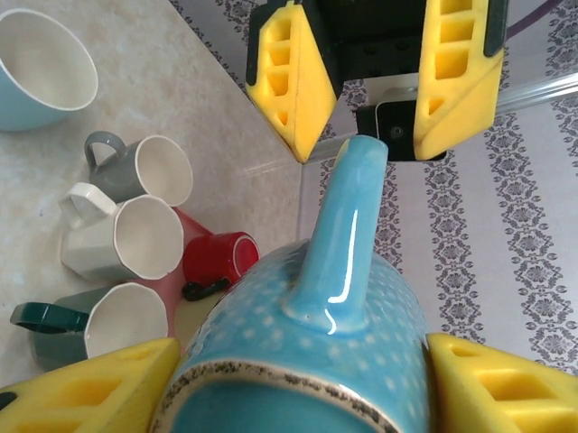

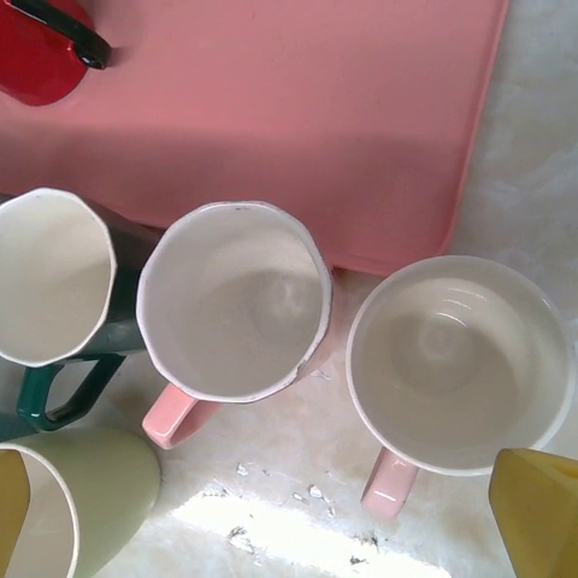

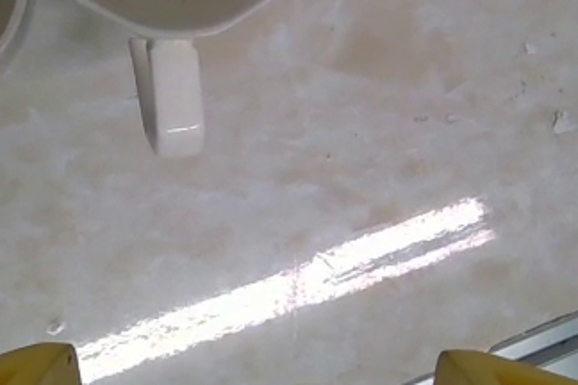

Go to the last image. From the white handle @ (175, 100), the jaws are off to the right as seen in the photo.
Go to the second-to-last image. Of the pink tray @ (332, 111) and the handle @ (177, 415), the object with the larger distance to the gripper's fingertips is the pink tray.
